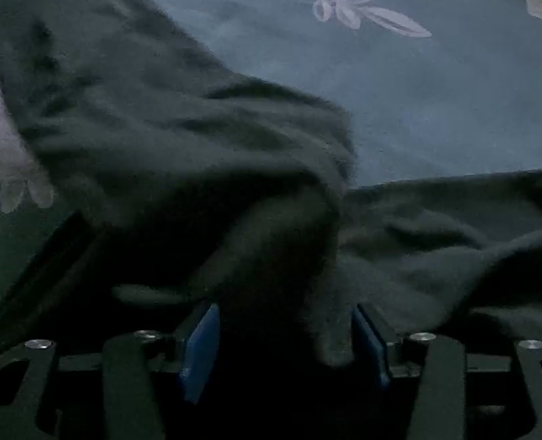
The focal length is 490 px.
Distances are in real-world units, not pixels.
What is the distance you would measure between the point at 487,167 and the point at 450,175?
3.6cm

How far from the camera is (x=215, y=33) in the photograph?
15.44 inches

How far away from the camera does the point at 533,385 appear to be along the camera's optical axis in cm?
6.9

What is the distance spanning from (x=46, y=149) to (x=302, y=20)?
303 mm

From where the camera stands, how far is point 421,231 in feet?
0.937

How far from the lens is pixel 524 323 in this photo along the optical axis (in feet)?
0.730

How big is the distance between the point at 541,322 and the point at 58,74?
0.269m

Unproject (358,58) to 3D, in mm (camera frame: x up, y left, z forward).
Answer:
(133, -72, 391)

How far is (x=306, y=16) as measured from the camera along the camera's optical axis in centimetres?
41.9

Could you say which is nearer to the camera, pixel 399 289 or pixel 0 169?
pixel 399 289

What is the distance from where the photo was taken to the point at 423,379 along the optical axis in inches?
3.11

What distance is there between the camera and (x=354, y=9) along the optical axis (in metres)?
0.433

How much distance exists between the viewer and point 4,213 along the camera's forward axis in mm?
275

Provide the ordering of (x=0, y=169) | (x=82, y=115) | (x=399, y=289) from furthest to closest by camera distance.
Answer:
(x=0, y=169) → (x=399, y=289) → (x=82, y=115)

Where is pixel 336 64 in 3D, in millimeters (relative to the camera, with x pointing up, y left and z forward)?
(124, -52, 383)

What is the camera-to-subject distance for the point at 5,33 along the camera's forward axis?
0.626 ft

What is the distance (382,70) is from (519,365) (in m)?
0.344

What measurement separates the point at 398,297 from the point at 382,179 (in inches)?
4.09

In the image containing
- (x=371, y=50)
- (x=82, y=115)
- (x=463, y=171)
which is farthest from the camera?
(x=371, y=50)

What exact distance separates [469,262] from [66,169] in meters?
0.216

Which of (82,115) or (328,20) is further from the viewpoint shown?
(328,20)

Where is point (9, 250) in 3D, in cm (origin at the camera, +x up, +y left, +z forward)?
(-1.9, 15.2, 26.0)

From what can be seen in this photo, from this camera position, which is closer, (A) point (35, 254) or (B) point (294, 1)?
(A) point (35, 254)
